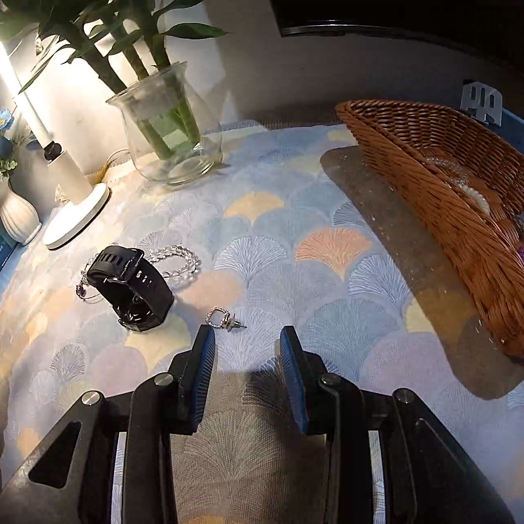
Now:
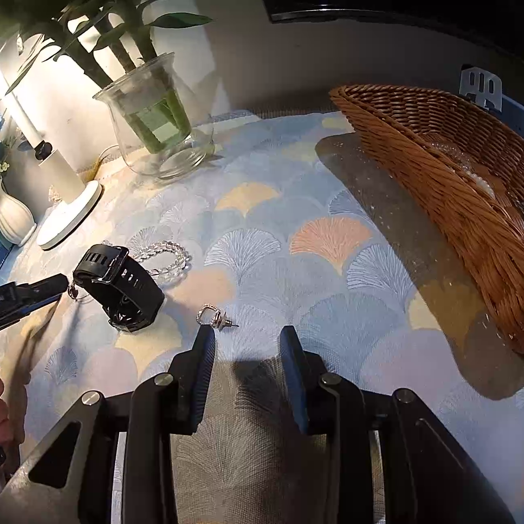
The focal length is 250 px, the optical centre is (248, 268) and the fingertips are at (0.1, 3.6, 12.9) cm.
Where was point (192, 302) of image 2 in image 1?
[201, 304]
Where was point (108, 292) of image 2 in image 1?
[119, 292]
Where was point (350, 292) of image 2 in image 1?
[351, 297]
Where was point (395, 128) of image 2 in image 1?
[396, 144]
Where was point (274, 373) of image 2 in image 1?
[279, 371]
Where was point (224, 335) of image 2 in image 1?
[232, 335]
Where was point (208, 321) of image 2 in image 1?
[216, 322]
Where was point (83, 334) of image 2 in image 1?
[91, 332]
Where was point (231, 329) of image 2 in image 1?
[239, 330]
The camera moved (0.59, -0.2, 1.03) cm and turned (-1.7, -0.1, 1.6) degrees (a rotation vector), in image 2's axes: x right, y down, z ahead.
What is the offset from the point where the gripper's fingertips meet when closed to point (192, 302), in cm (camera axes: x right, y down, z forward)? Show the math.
Same point in image 1: (201, 304)
Lens distortion: small
Corrected for the turn = (201, 304) rotated by (1.7, 0.1, -1.6) degrees = (203, 298)
Disparity in x = 203 − 192 = 11 px
Pixels from centre = 203 − 248 = -45 px
Depth = (focal length × move right − pixels from centre × move ahead) ÷ disparity = (250 × 0.59 − (-45) × 1.03) ÷ 11 = (147.5 − (-46.35)) ÷ 11 = 193.85 ÷ 11 = 17.6 cm
Right of the camera = (x − centre x) × depth ÷ focal length = (192 − 248) × 17.6 ÷ 250 = -3.9 cm
Down from the camera = (y − centre y) × depth ÷ focal length = (302 − 268) × 17.6 ÷ 250 = 2.4 cm
From the fingertips = (right, down, depth) − fingertips = (-3.9, 2.4, 17.6) − (0.1, 3.6, 12.9) = (-4.0, -1.2, 4.7) cm
Is that point where the fingertips would close? no
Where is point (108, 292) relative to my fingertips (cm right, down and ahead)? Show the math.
Same point in image 1: (119, 292)
Lens distortion: too large to triangulate
Depth by eye ≈ 17.3 cm
Right of the camera ≈ -10.9 cm
Down from the camera ≈ 1.8 cm
From the fingertips = (right, down, depth) − fingertips = (-10.9, 1.8, 17.3) − (0.1, 3.6, 12.9) = (-11.0, -1.8, 4.4) cm
Is that point where the fingertips would close? no
